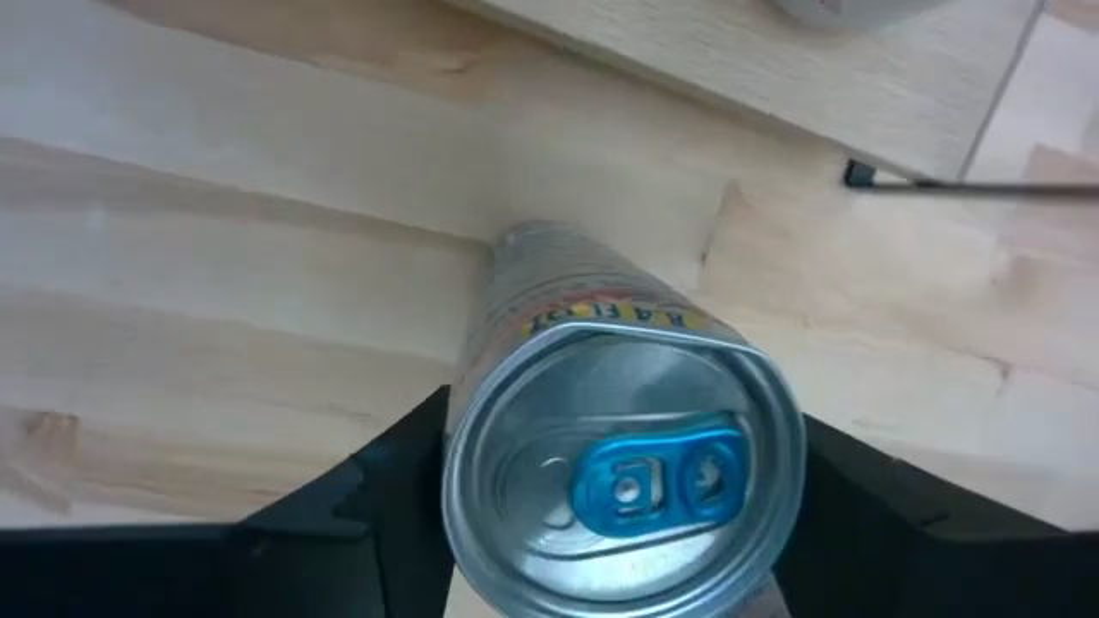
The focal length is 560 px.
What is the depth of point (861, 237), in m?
0.218
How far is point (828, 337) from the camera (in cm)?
22.6
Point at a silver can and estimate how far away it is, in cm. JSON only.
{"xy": [624, 474], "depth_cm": 7.8}
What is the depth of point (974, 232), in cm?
22.5
